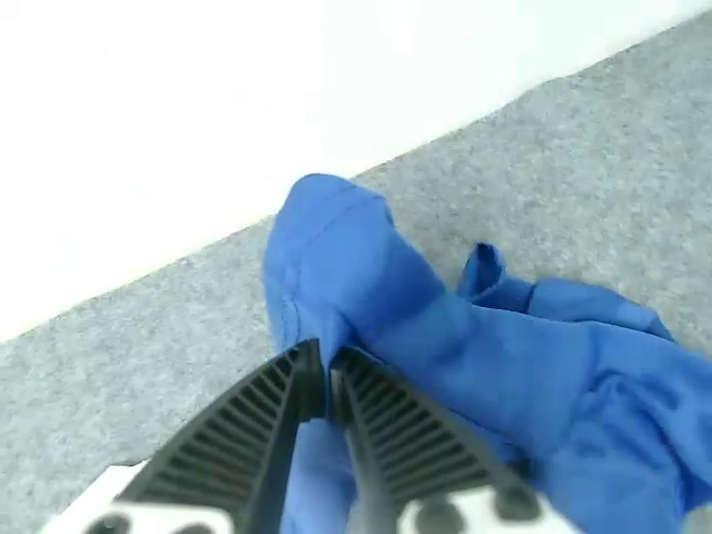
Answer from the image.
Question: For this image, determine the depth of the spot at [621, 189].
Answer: Roughly 15.0 in.

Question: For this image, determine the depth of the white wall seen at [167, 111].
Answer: Roughly 13.0 in.

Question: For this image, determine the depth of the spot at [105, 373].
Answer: Roughly 14.8 in.

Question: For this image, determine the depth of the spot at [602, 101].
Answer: Roughly 16.7 in.

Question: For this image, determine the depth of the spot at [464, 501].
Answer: Roughly 3.0 in.

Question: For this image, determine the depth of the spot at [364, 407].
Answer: Roughly 4.2 in.

